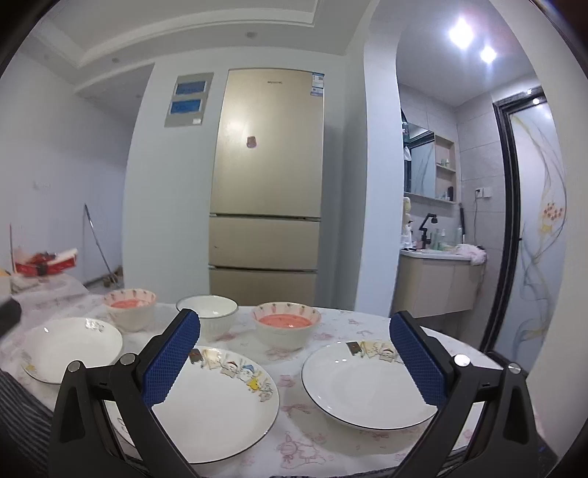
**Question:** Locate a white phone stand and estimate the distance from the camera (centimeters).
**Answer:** I can't see the white phone stand here.

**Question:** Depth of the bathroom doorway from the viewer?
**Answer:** Estimated at 161 centimeters.

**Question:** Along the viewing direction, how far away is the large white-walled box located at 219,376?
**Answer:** This photo doesn't show any large white-walled box.

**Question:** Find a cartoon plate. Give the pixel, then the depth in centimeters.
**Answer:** 220,400, 21 centimeters

